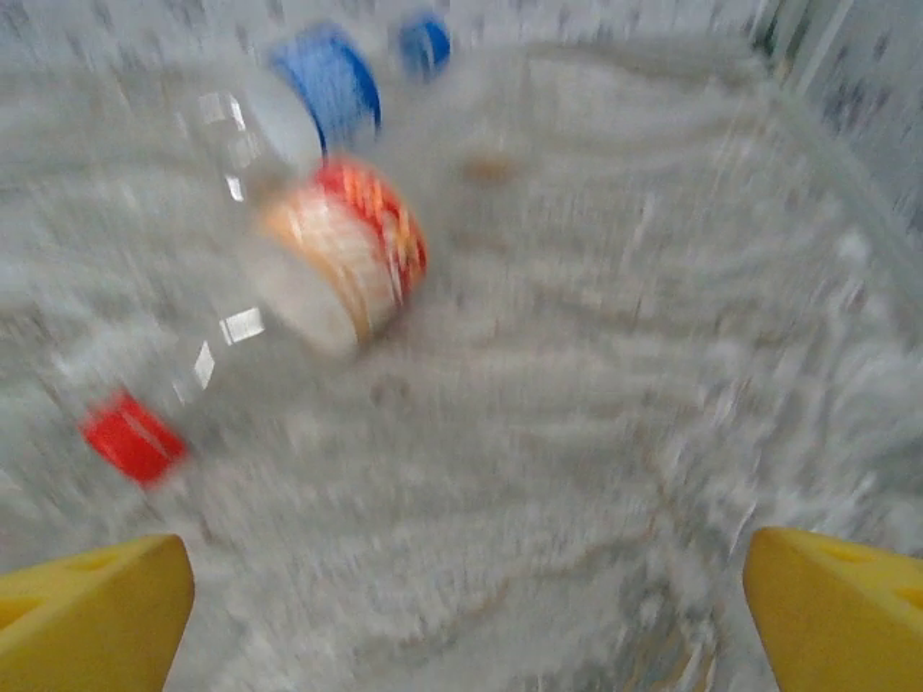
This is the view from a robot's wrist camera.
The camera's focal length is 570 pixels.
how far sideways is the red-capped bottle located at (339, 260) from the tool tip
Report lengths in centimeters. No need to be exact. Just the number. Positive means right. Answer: -4
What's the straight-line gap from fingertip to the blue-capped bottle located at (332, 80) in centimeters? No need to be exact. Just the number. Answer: 25
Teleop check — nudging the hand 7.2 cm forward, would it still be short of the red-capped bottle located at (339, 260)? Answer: Yes.
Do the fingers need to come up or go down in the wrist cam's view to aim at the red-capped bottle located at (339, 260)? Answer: up
